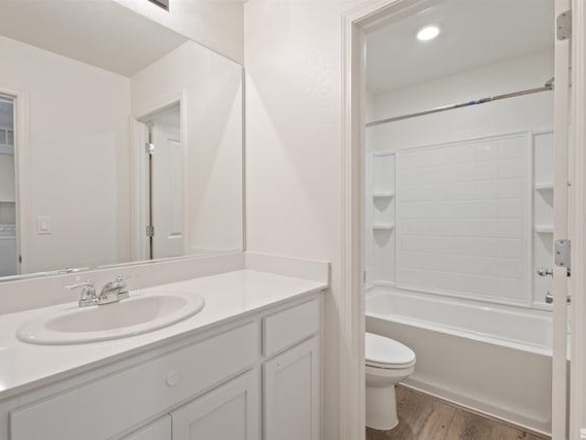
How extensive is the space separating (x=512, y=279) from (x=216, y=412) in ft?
7.77

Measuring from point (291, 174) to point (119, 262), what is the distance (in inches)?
34.3

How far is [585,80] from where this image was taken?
2.64 feet

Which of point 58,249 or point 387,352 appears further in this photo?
point 387,352

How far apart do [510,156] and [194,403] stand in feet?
8.63

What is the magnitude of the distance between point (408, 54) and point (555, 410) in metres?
2.24

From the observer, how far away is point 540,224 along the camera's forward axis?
7.06ft

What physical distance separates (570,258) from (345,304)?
2.53 ft

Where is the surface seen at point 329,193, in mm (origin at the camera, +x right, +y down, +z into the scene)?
(165, -123, 1332)

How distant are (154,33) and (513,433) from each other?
272 cm

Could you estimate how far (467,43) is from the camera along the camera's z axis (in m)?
2.05

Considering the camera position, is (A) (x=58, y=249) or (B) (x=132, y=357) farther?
(A) (x=58, y=249)

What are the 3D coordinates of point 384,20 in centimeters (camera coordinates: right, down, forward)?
(38, -83, 121)

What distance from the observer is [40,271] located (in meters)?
1.04

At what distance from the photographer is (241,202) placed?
1699 mm

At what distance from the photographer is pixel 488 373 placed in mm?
1712

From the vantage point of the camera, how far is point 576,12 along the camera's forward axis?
0.82 meters

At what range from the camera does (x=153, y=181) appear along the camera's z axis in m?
1.39

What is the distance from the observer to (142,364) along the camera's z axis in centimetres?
73

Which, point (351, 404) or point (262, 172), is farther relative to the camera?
point (262, 172)

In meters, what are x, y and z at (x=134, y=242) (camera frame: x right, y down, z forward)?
(-0.71, 0.10, 1.30)

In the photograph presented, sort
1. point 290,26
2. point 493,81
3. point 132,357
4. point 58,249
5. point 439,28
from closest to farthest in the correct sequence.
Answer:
point 132,357, point 58,249, point 290,26, point 439,28, point 493,81

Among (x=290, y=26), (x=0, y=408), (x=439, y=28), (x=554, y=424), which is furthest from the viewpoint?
(x=439, y=28)
